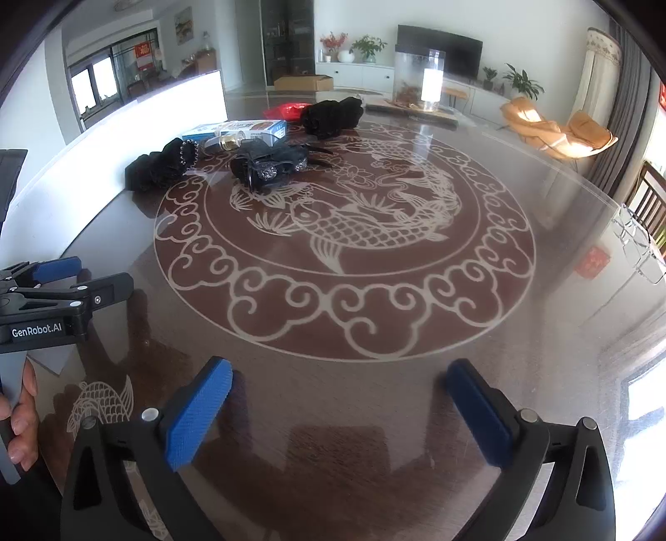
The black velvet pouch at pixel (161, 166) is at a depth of 8 inches.
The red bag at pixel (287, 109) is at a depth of 11 inches.
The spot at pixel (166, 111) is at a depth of 9 inches.
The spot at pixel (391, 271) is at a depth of 6 inches.
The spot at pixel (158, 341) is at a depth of 5 inches.
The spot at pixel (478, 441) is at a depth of 3 inches.
